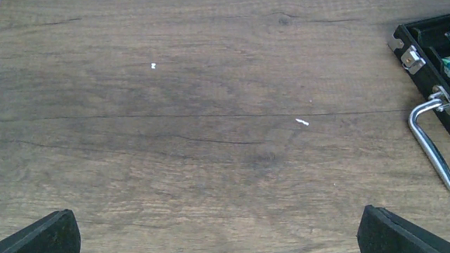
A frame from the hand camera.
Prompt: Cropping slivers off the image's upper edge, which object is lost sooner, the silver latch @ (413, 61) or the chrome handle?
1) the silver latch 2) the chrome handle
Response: 1

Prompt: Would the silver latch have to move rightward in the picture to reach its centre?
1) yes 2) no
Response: 2

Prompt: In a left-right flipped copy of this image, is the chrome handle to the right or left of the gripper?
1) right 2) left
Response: 2

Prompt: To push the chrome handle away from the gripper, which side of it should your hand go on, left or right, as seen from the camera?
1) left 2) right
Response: 1

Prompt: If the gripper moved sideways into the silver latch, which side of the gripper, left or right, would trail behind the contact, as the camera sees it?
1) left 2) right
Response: 1

